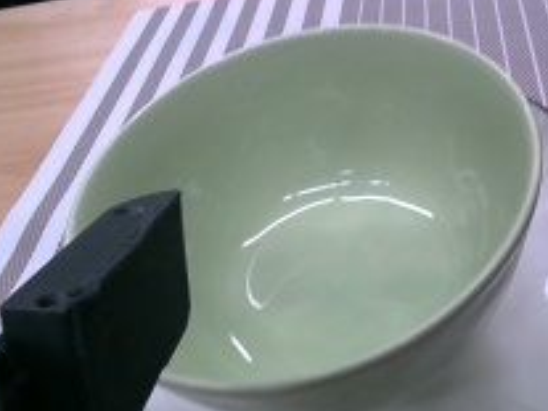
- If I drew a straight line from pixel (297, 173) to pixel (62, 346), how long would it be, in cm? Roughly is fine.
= 15
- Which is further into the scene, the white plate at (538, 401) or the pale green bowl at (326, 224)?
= pale green bowl
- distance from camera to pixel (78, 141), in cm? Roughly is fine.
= 32
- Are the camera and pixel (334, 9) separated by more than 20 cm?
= yes
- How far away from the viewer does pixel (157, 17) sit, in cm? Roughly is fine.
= 40
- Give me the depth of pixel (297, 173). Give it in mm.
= 207
